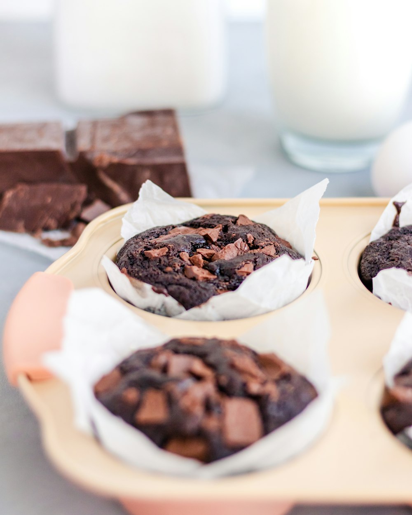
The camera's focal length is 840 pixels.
Give the true size of the chocolate muffin at (204, 395) along its longest axis. (in millimetres) Write numbers in words.
Sixty-seven millimetres.
Tell me which of the peach colored muffin tin handle at (35, 325) and the broken chocolate chunk at (241, 422) is more distant from the lens.
The peach colored muffin tin handle.
How distant is the crinkled parchment paper at (129, 333) from the chocolate muffin at (204, 395) in millimetres? Write numbers in words.
Forty-five millimetres.
depth of the crinkled parchment paper at (129, 333)
(in millimetres) Write numbers in words.
Two hundred eighty-eight millimetres.
